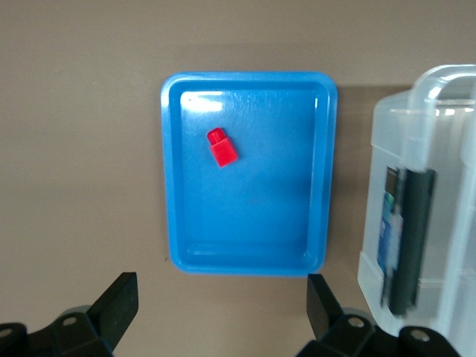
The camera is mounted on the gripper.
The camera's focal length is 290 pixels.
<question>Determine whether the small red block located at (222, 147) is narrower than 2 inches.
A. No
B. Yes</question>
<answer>B.</answer>
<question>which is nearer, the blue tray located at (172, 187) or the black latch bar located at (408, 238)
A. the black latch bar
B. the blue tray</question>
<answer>A.</answer>
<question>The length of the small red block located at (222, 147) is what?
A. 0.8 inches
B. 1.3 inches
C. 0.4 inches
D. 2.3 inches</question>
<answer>D.</answer>
